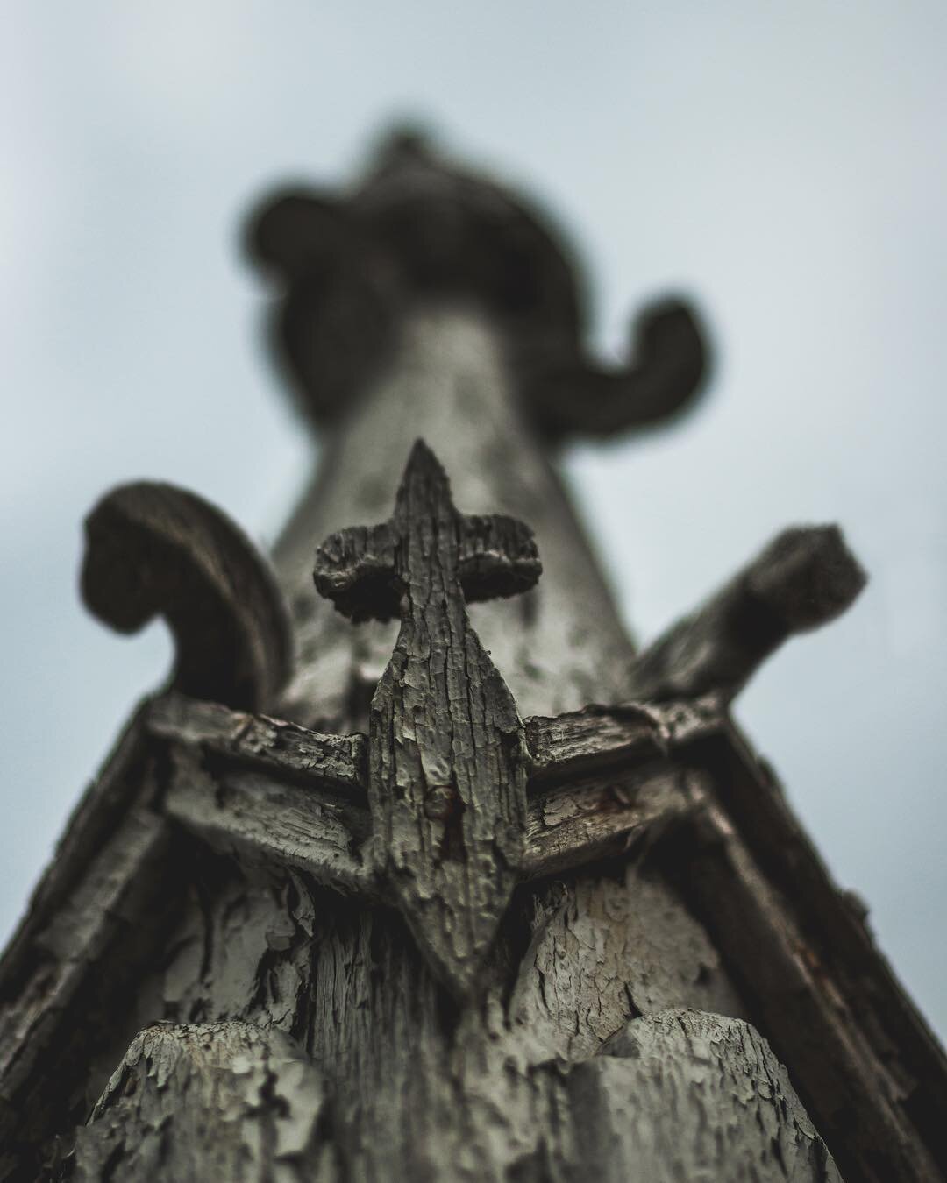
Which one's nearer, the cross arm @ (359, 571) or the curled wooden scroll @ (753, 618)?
cross arm

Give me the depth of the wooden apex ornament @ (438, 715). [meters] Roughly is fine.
0.53

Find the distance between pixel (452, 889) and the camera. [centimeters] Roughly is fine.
49

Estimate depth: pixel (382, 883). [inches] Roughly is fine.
20

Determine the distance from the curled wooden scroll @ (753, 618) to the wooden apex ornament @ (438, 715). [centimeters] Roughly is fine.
19

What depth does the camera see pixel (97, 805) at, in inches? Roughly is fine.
24

